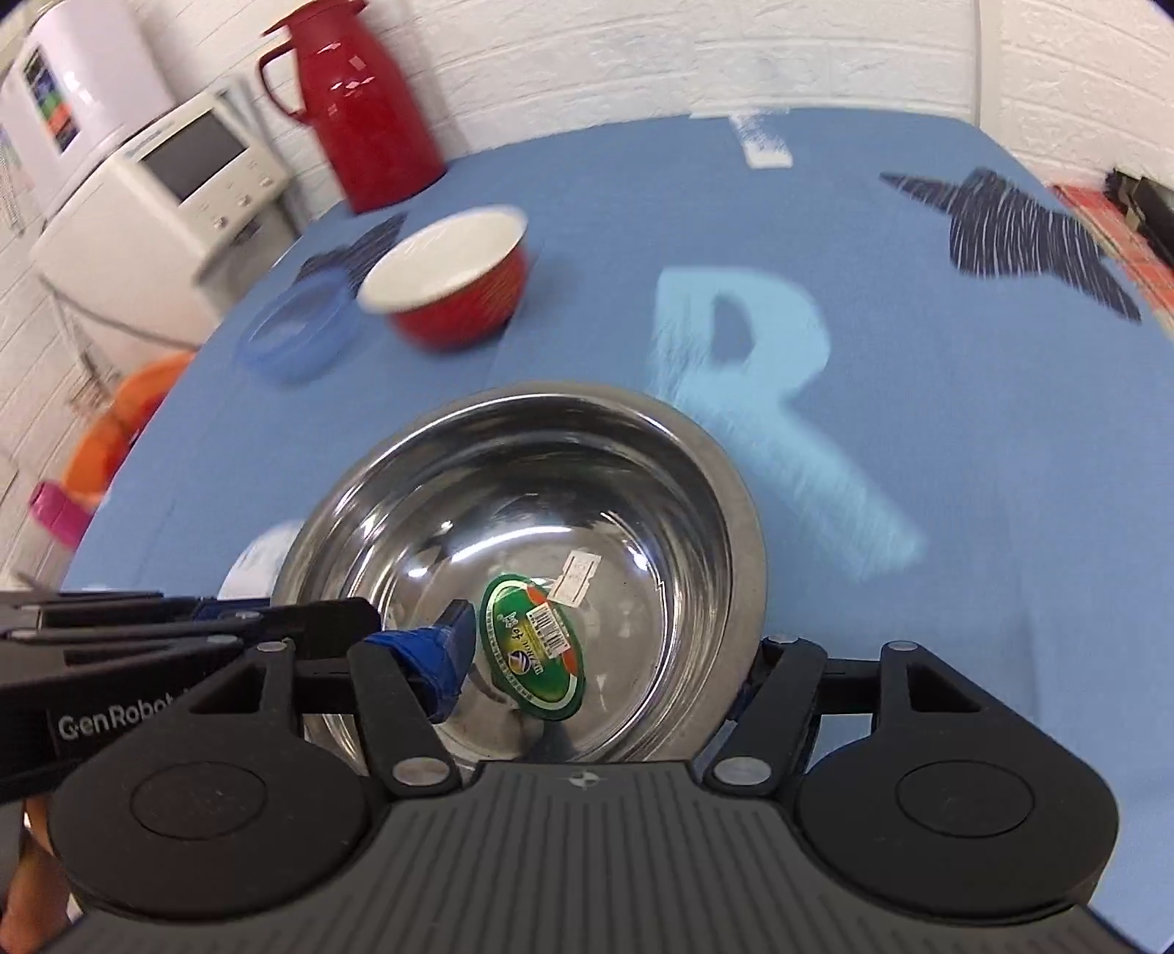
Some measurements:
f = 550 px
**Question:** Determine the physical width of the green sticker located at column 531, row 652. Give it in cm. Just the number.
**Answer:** 2.5

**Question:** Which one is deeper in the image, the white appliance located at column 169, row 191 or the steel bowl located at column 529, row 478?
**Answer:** white appliance

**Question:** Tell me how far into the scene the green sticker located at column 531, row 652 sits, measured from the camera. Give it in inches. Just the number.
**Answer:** 5.6

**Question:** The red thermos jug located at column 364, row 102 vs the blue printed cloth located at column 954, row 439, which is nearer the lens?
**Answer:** blue printed cloth

